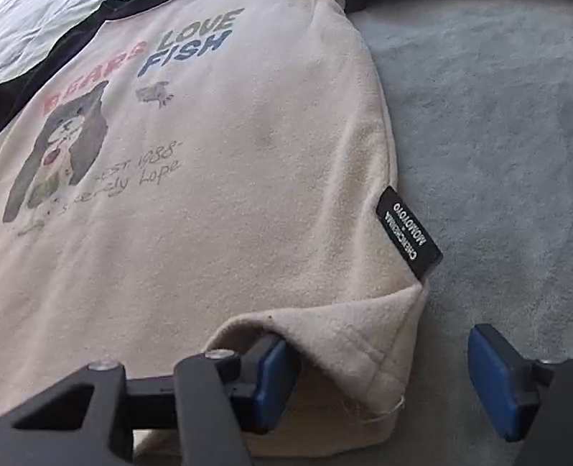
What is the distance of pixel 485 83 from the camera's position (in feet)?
0.747

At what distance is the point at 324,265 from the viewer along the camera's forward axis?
0.666ft

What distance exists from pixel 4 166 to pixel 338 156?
1.008 ft

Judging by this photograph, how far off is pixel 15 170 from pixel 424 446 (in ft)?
1.197

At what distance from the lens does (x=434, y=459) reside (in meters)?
0.144

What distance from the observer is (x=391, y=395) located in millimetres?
132

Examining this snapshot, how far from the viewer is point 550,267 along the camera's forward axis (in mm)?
163

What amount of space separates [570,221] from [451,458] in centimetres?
9.2

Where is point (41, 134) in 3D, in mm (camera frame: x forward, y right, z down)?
(398, -202, -75)

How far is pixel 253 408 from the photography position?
0.304ft

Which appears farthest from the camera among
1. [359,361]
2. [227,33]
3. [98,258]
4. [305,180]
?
[227,33]

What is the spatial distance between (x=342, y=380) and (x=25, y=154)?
35.9 cm

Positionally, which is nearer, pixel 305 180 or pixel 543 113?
pixel 543 113

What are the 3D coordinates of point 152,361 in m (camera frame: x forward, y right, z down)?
(0.212, -0.056, 0.052)

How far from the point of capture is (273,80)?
291mm

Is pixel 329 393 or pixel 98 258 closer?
pixel 329 393

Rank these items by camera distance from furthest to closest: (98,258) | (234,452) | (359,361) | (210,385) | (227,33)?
(227,33) > (98,258) > (359,361) > (210,385) > (234,452)

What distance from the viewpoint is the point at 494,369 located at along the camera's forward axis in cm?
9.9

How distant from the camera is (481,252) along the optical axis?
180 millimetres

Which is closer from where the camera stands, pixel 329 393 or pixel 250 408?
pixel 250 408

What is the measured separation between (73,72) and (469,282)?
412 millimetres

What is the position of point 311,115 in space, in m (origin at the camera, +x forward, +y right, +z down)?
(0.258, 0.011, -0.057)

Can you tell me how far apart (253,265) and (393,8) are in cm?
18.6
